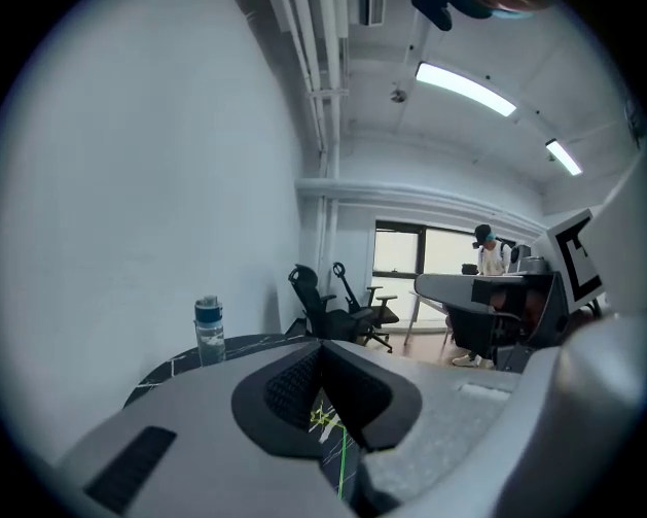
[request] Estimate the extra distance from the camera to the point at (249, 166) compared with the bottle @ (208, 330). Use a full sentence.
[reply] Along the optical axis, the point at (249, 166) is offset behind the bottle @ (208, 330) by 0.61 m.
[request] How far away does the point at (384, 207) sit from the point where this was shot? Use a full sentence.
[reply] The point at (384, 207) sits 2.31 m from the camera.
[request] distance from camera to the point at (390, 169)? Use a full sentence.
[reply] In this image, the depth of the point at (390, 169) is roughly 2.10 m.
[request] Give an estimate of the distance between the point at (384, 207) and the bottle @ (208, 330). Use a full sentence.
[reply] From the point at (384, 207) to the bottle @ (208, 330) it is 2.55 m.
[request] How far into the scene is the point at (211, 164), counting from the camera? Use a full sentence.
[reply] The z-distance from the camera to the point at (211, 164) is 0.60 m.
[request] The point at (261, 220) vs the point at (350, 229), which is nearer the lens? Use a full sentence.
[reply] Checking the point at (261, 220) against the point at (350, 229), the one with less depth is the point at (261, 220).
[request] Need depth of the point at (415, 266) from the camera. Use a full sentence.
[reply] The z-distance from the camera to the point at (415, 266) is 2.52 m.
